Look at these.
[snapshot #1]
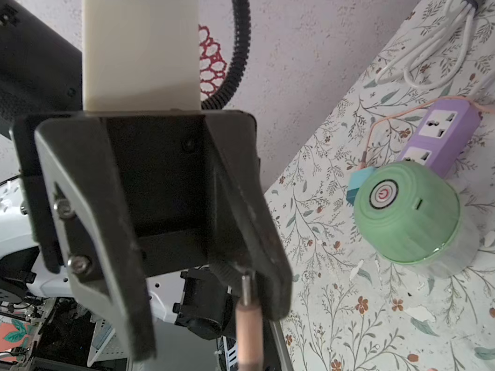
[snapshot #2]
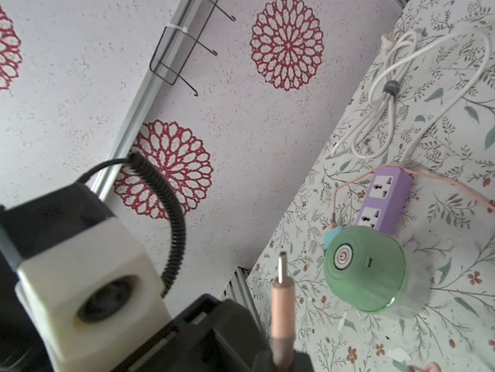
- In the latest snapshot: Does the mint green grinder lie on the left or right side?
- right
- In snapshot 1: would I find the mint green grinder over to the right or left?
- right
